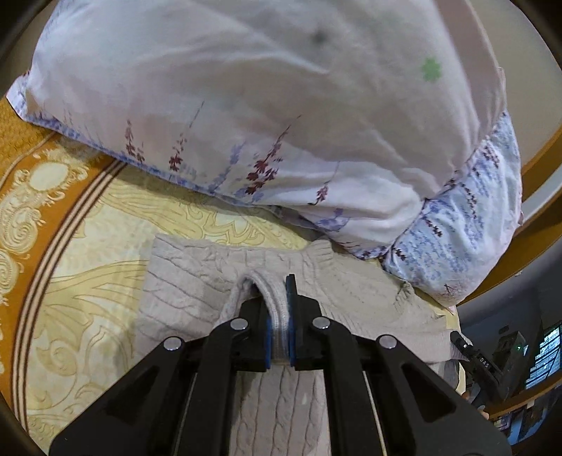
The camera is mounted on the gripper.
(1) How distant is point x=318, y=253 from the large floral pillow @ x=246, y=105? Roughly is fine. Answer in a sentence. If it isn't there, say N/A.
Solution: The large floral pillow @ x=246, y=105 and point x=318, y=253 are 6 in apart.
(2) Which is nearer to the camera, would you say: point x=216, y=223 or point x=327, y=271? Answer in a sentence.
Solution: Looking at point x=216, y=223 and point x=327, y=271, what sits nearer the lens is point x=216, y=223.
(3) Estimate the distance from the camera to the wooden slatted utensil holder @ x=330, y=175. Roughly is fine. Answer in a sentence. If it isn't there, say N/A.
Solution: N/A
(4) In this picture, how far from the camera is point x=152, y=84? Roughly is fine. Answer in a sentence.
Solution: The picture puts point x=152, y=84 at a depth of 3 in.
